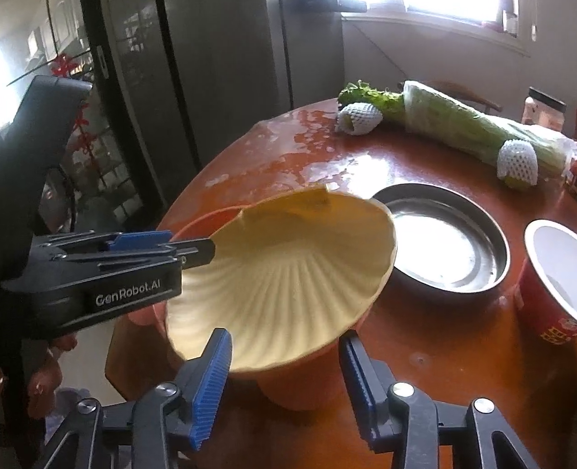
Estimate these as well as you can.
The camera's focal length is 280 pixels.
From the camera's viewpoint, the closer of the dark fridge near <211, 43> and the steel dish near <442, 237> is the steel dish.
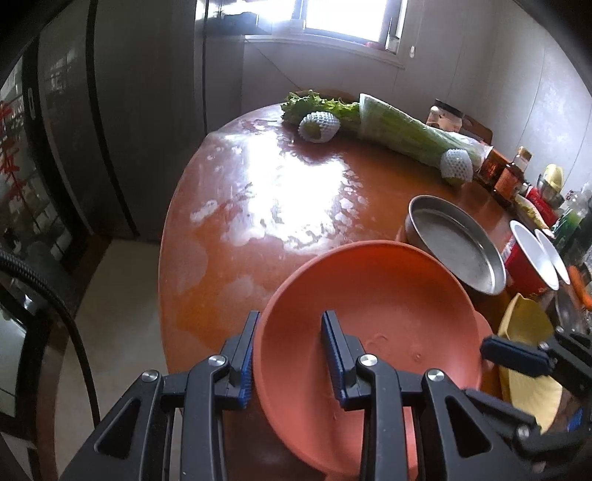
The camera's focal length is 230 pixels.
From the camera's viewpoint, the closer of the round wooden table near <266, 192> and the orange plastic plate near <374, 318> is the orange plastic plate.
